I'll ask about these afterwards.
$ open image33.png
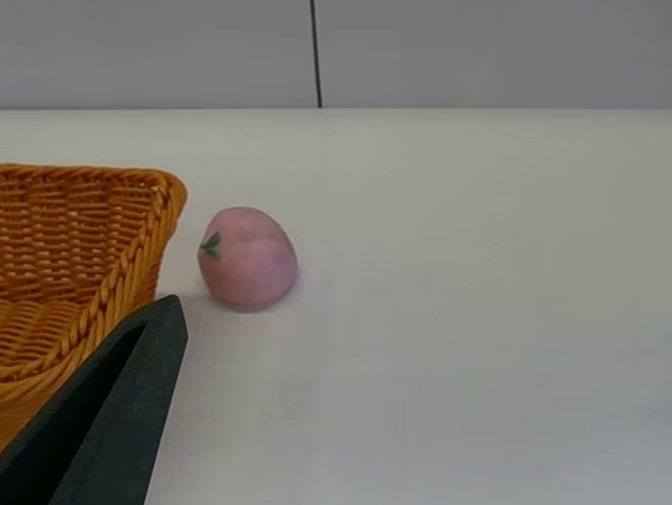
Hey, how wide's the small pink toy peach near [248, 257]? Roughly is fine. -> 6 cm
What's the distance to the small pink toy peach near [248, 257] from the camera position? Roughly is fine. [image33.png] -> 41 cm
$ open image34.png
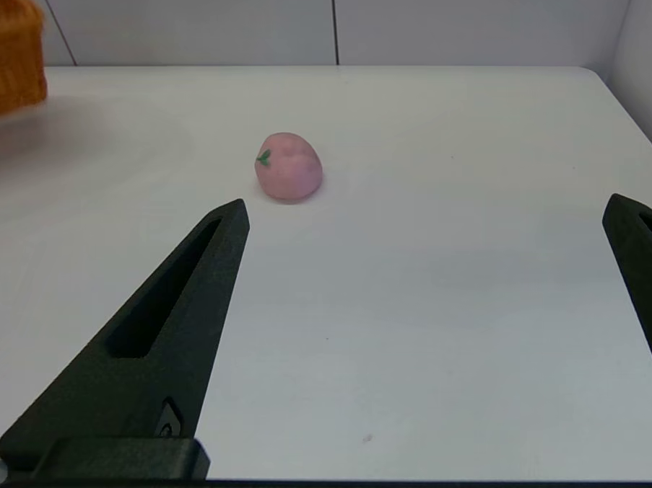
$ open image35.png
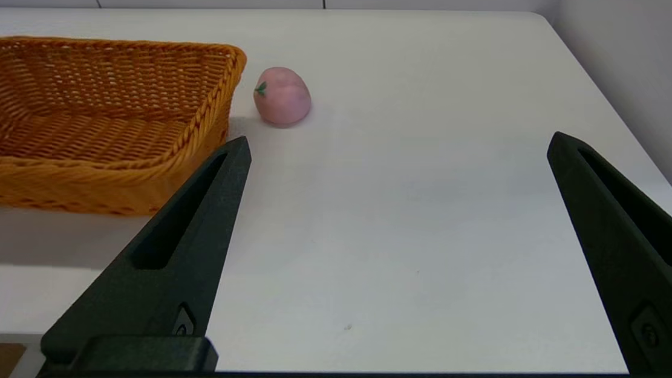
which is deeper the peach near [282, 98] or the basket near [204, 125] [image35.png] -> the peach
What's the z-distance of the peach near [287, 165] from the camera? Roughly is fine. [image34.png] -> 41 cm
